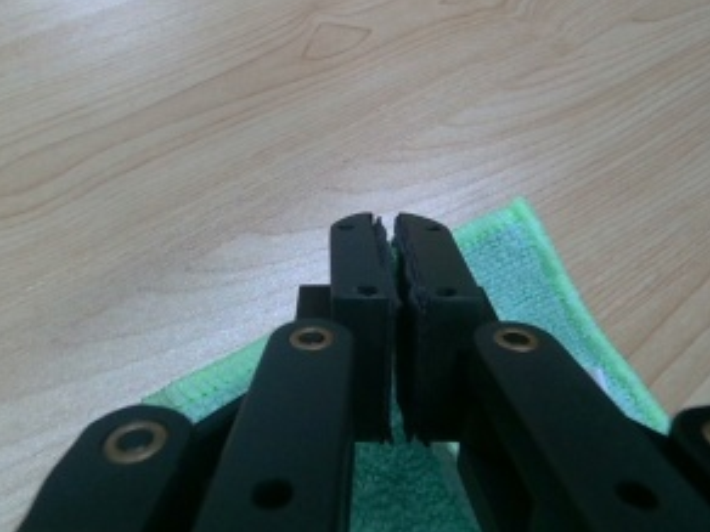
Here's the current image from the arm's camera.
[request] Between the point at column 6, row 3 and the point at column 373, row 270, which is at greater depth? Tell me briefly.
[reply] The point at column 6, row 3, by depth.
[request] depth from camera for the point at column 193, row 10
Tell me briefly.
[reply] Approximately 192mm.
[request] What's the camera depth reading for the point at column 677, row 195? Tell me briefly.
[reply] 201mm.
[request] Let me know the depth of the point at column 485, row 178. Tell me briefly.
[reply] About 188mm from the camera.
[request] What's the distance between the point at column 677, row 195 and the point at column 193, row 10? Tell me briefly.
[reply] That's roughly 195mm.
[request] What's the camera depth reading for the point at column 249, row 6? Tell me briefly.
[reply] Depth: 198mm.
